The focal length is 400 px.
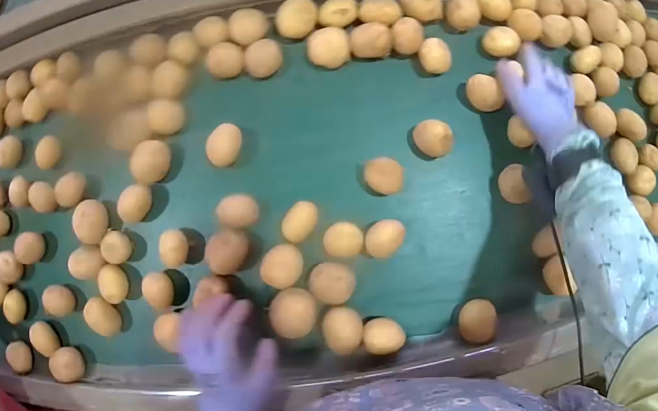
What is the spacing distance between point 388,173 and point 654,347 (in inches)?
14.27

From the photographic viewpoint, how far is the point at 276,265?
49.2 centimetres

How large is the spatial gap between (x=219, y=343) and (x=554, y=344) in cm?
43.3

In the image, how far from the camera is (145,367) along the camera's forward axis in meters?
0.543

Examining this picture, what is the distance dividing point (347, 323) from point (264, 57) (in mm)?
362

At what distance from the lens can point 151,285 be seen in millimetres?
501

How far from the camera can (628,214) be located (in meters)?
0.322

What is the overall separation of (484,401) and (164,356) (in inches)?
18.98

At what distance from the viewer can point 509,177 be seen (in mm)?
504

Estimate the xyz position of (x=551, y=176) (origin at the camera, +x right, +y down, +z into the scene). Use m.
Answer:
(0.263, -0.032, 0.422)

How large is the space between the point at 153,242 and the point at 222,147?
17.7cm

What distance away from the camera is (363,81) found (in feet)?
1.844

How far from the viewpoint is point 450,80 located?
22.20 inches

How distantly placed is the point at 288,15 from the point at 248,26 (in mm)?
60

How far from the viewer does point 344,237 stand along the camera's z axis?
0.490 meters

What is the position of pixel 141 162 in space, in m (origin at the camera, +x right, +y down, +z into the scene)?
(-0.252, -0.053, 0.490)

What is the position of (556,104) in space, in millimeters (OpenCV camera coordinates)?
(292, -128, 442)

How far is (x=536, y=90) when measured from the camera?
0.450m
